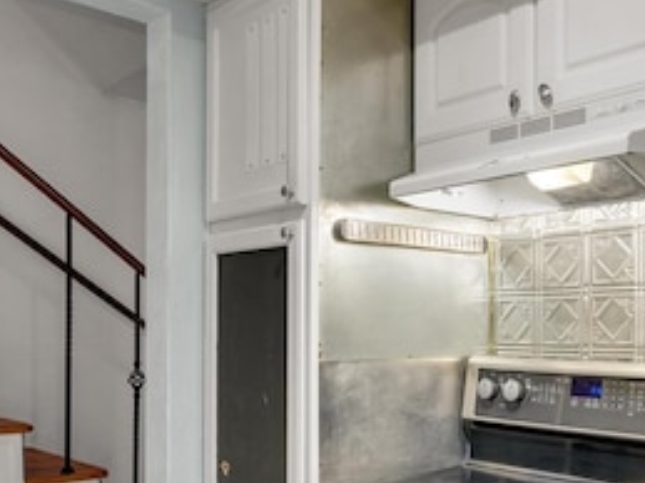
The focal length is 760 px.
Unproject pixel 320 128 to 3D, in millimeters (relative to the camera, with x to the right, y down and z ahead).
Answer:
(5, -248, 1810)

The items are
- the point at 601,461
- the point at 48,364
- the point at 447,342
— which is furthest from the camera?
the point at 48,364

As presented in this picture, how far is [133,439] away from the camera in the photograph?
11.8 feet

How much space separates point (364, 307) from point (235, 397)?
429 mm

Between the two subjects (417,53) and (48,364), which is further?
(48,364)

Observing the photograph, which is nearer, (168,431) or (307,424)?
(307,424)

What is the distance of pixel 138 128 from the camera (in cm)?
402

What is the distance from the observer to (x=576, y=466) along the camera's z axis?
171cm

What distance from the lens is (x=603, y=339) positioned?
1776 mm

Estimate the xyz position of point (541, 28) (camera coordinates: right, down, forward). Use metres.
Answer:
(0.48, -0.46, 1.68)

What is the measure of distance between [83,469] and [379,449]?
1.63m

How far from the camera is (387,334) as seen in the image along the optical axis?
73.1 inches

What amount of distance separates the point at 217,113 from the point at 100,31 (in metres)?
1.91

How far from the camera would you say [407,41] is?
6.60ft

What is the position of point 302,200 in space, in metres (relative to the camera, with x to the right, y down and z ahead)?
(-0.04, -0.09, 1.79)

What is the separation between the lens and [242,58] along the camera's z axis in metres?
2.05

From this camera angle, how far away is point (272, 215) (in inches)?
75.0

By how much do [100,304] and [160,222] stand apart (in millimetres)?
1811

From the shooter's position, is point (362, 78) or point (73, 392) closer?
point (362, 78)

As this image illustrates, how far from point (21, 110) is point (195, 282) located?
195 cm

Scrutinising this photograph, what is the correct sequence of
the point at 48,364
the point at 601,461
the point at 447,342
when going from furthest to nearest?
the point at 48,364, the point at 447,342, the point at 601,461

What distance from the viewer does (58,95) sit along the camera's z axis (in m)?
3.84

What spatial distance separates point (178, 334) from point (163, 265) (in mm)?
187
